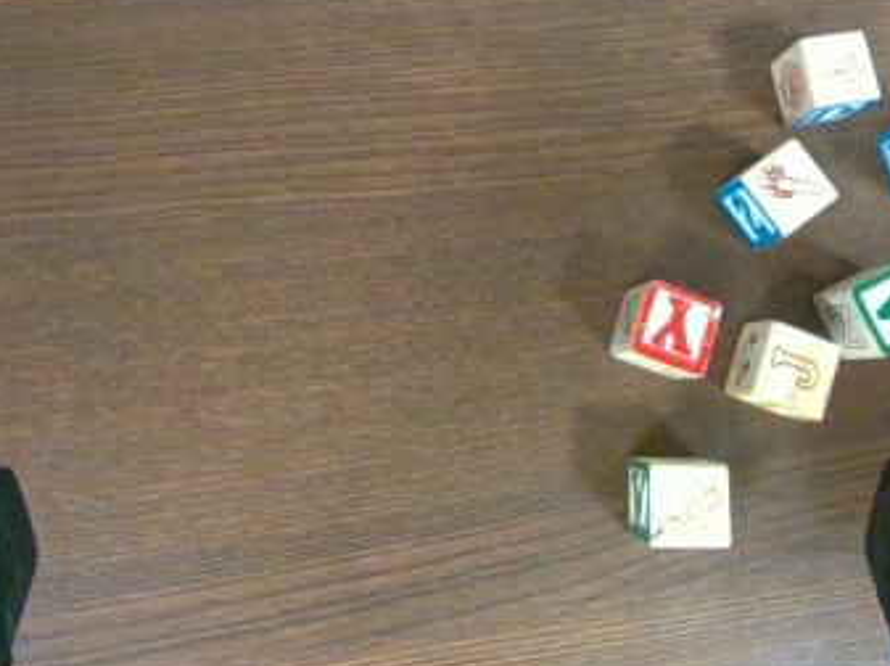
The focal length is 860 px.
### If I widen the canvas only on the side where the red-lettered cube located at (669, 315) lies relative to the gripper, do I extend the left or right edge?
right

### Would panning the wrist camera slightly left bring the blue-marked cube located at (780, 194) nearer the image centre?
no

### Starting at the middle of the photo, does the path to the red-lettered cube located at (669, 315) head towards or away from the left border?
away from

